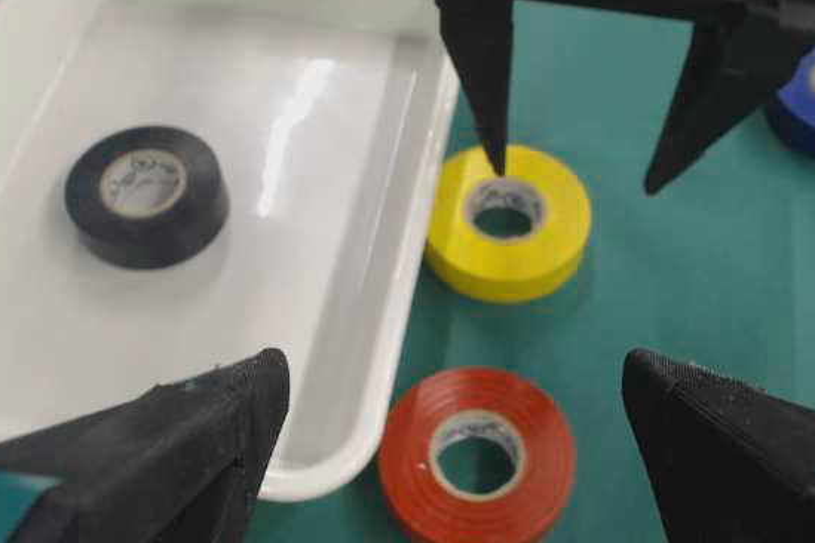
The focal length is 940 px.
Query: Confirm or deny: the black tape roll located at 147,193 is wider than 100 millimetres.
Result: nope
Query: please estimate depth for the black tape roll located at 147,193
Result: It's about 42.1 centimetres away.
